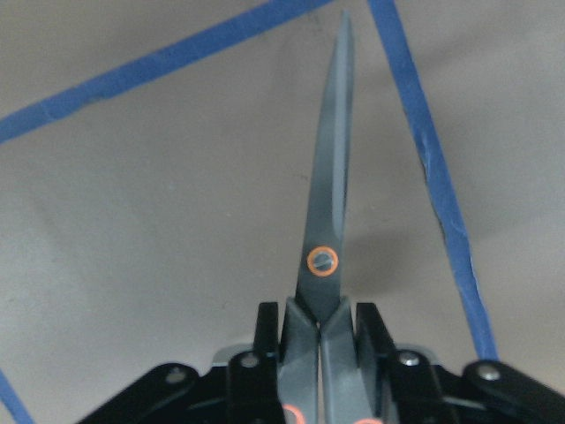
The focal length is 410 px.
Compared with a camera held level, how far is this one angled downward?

~75°

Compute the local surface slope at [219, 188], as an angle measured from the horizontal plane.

~0°

